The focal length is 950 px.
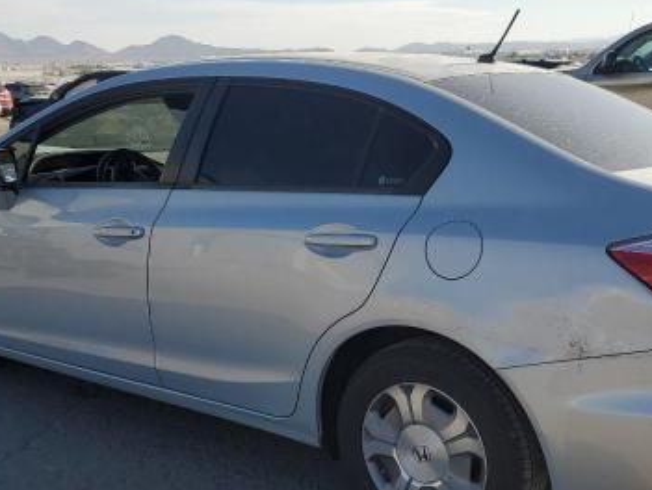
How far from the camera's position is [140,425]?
434 centimetres

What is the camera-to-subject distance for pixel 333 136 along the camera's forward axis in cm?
345

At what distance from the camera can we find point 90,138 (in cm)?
441

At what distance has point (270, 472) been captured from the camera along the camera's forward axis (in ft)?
12.6

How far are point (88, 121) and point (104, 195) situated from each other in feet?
1.49

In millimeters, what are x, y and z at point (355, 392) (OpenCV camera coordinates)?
(101, 503, 3221)

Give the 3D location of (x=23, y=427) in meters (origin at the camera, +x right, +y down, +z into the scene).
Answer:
(-1.37, 0.83, 4.33)

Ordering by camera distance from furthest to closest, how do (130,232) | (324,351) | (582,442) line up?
(130,232)
(324,351)
(582,442)

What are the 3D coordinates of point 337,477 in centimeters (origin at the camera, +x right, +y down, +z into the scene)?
(4, 94, 378)

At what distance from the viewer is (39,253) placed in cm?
430

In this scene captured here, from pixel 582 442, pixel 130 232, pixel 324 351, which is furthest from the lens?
pixel 130 232

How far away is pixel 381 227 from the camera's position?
3.13 m

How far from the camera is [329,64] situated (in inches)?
143

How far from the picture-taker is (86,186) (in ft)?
13.7

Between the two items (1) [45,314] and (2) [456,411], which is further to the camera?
(1) [45,314]

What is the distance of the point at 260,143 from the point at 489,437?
1.43 m

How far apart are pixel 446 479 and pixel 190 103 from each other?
183 cm

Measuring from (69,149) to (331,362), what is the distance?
6.33 feet

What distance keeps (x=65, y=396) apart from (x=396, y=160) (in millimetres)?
2383

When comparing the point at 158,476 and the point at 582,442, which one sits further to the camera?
the point at 158,476

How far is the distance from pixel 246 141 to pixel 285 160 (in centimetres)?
23

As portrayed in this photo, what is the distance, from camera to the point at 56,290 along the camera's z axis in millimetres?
4242
